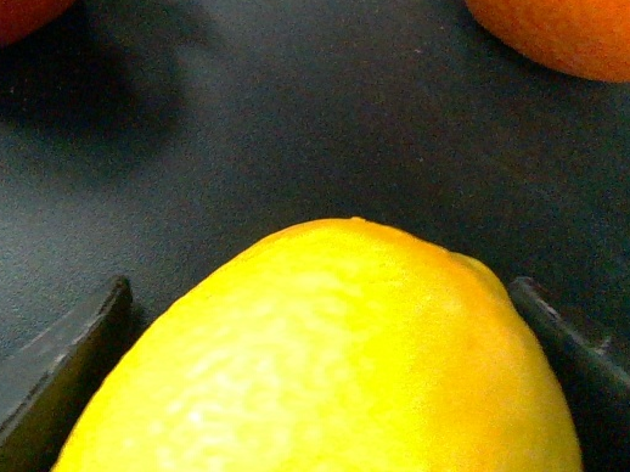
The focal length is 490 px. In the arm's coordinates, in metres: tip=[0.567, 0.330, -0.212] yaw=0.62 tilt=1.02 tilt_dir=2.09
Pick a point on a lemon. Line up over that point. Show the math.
Lemon: pixel (337, 400)
Going straight down, the gripper lands at: (314, 294)
Error right in the picture ≈ -0.008 m, after correcting for the viewing angle (in raw pixels, the point is right of the landing spot)
Error up in the picture ≈ -0.024 m
Picture right, in the arm's axes = (cos(yaw), sin(yaw)) = (cos(0.62), sin(0.62)) = (0.814, 0.581)
Picture up, in the arm's axes = (-sin(yaw), cos(yaw)) = (-0.581, 0.814)
Move = error right × picture right + error up × picture up = -0.008 × (0.814, 0.581) + (-0.024) × (-0.581, 0.814) = (0.007, -0.024) m
Goal = tip + move = (0.567, 0.330) + (0.007, -0.024) = (0.574, 0.306) m
Distance to move = √(0.007² + (-0.024)²) = 0.025 m
Already lined up (within 0.02 m)? 0.025 ≥ 0.02, so no
